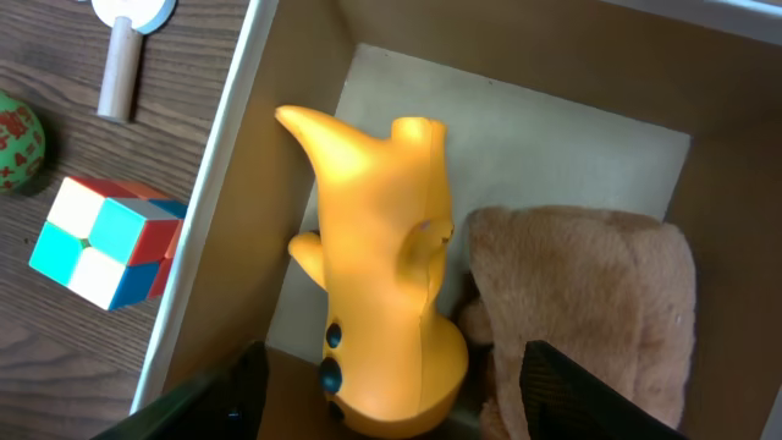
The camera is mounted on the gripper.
Under 0.057 m from my fingertips to the brown plush? Write 1 for yes and 0 for no.
Answer:
0
How far would the fingers have to move in a straight line to touch the yellow plastic toy? A rough figure will do.
Answer:
~0.06 m
